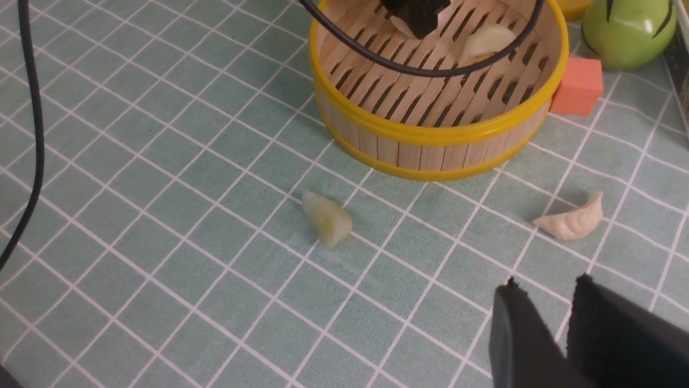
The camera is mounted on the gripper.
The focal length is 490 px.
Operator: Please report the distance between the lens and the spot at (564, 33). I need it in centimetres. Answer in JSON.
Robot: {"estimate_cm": 41.0}
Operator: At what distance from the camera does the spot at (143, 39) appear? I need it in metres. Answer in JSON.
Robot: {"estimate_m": 0.533}
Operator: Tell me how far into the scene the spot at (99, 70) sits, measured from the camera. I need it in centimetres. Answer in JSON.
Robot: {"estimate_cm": 51.6}
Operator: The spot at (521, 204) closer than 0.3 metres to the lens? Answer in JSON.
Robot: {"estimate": false}
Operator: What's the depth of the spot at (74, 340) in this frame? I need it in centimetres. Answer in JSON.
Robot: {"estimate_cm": 37.6}
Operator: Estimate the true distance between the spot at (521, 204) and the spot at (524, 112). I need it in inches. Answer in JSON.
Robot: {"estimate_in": 3.1}
